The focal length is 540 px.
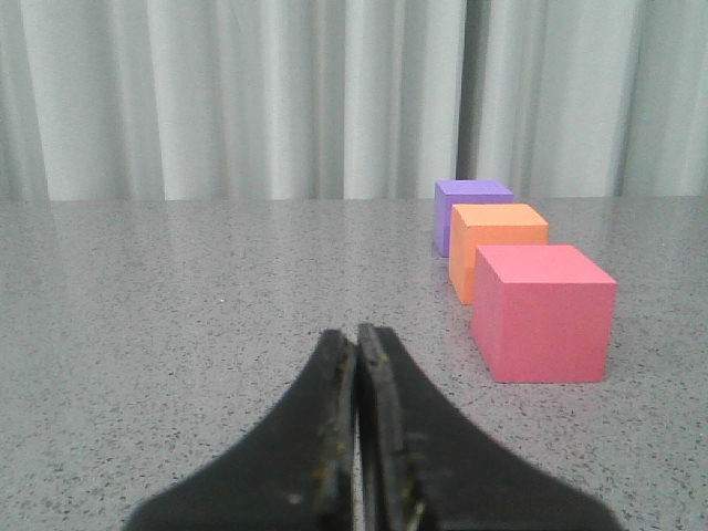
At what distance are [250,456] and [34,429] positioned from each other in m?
0.246

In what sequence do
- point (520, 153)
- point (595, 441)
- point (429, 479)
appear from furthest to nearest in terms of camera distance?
point (520, 153) > point (595, 441) > point (429, 479)

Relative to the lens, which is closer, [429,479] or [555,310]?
[429,479]

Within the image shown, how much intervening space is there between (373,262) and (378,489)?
393 mm

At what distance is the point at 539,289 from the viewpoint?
0.928 feet

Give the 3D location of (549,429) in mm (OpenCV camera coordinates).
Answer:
(93, 91, 262)

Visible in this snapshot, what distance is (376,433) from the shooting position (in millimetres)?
91

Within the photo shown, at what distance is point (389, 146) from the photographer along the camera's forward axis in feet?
2.350

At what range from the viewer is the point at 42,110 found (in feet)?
2.136

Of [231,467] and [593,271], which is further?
[593,271]

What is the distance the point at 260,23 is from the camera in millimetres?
656

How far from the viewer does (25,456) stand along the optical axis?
0.802 ft

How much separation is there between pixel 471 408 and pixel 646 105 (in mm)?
622

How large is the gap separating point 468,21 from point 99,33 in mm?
454

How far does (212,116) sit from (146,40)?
0.115 metres

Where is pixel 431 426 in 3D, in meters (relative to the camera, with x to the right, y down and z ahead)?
(0.011, 0.026, 0.078)

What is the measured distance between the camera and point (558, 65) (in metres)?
0.703

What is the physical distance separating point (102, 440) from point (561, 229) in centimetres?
47.0

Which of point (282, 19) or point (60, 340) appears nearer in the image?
point (60, 340)

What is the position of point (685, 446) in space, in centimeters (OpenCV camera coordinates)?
(15.2, 9.4, 25.1)

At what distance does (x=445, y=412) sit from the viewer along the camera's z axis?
0.272ft

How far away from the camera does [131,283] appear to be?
0.434 m

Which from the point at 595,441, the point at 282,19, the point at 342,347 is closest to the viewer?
the point at 342,347
